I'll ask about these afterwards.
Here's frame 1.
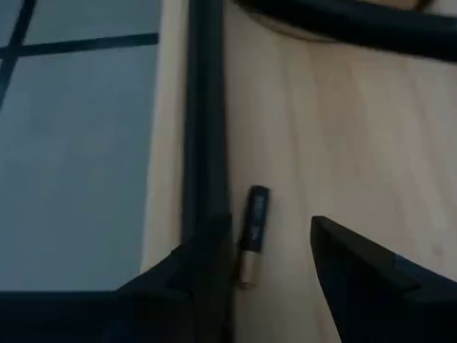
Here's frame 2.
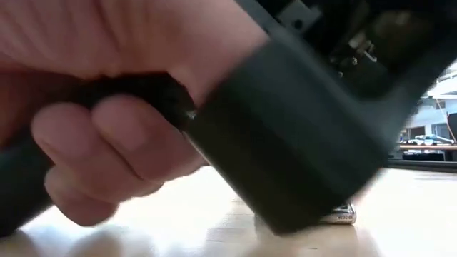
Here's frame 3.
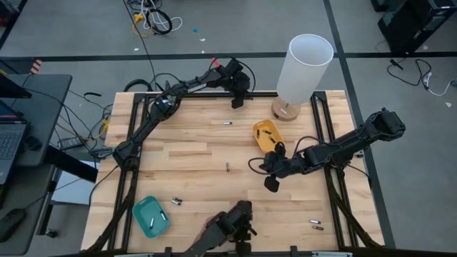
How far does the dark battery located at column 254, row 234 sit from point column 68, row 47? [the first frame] 130.4 cm.
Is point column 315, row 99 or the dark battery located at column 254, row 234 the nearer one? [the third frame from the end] The dark battery located at column 254, row 234.
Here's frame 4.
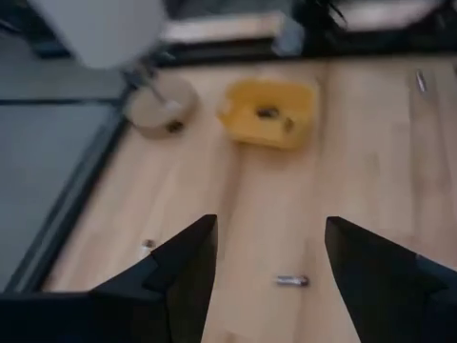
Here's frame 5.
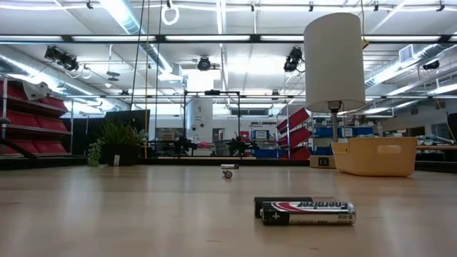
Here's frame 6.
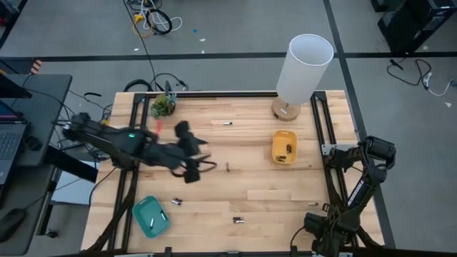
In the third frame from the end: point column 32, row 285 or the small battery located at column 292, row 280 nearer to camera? The small battery located at column 292, row 280.
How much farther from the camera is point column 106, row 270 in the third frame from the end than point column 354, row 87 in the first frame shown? 31.6 cm.
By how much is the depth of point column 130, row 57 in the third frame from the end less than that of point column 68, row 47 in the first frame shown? 70.9 cm.
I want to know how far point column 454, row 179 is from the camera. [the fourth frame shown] 40.2 cm.
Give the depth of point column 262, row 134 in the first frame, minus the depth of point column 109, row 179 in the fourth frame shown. -42.5 cm.
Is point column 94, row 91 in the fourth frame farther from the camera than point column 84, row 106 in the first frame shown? Yes.
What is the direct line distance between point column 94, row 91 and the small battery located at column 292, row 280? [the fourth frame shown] 225.1 cm.
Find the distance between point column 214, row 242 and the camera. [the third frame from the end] 10.0 cm.
